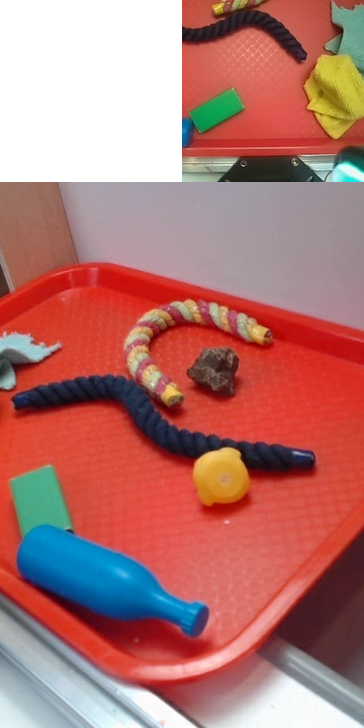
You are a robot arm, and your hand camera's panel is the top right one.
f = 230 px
How far is the green block located at 216,109 from where the picture was taken, in millimetres? -> It's roughly 268 millimetres from the lens.
Find the true width of the green block located at 216,109. (Unit: millimetres) -> That'd be about 28 millimetres.
How long do you think the green block located at 216,109 is, in millimetres? -> I'd say 62 millimetres.
